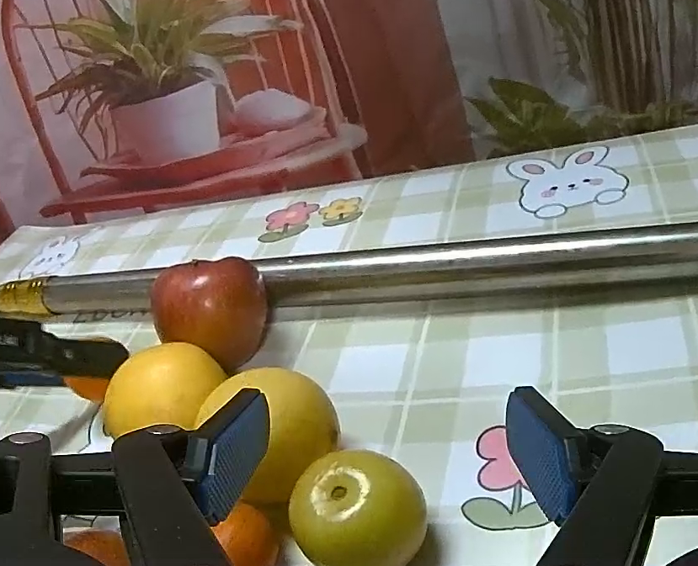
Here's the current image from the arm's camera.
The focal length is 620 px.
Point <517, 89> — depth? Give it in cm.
60.6 cm
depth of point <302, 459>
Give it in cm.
23.1 cm
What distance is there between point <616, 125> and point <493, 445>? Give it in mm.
477 mm
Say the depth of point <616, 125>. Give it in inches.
23.6 in
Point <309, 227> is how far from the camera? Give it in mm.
444 mm
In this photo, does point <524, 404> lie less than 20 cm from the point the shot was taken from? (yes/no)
yes
